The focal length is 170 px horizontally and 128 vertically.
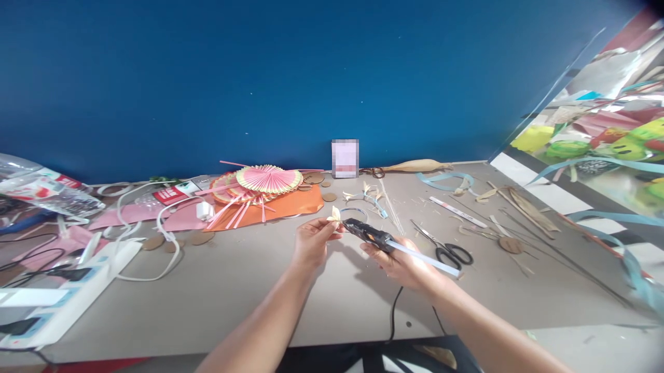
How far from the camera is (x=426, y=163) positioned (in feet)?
1.70

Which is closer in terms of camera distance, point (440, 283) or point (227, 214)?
point (440, 283)

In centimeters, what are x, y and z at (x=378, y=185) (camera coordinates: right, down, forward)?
(11.6, 0.4, 50.6)

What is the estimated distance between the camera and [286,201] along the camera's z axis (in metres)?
0.46

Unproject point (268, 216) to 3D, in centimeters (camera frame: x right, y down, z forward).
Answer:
(-17.9, 10.7, 41.8)

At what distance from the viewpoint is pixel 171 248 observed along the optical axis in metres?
0.38

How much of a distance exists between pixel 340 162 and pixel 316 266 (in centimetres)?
36.1

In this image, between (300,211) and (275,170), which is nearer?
(300,211)

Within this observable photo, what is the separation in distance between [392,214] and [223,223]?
423mm

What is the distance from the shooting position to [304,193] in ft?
1.59

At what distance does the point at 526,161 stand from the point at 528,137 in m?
0.09

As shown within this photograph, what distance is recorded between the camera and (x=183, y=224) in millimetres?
423

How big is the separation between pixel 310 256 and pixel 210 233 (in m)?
0.29

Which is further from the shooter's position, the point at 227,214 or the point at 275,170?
the point at 275,170

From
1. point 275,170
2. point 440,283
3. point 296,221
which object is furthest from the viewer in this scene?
point 275,170

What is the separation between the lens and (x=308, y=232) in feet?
0.97

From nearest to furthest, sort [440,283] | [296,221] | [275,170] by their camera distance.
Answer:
[440,283] → [296,221] → [275,170]

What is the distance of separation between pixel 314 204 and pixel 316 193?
56mm

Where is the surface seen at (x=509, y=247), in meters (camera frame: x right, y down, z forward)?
(0.343, 0.170, 0.340)

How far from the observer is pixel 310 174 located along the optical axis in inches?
21.85

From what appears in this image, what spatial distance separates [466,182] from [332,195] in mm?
403

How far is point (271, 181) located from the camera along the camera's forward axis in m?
0.46

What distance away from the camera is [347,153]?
0.51 metres
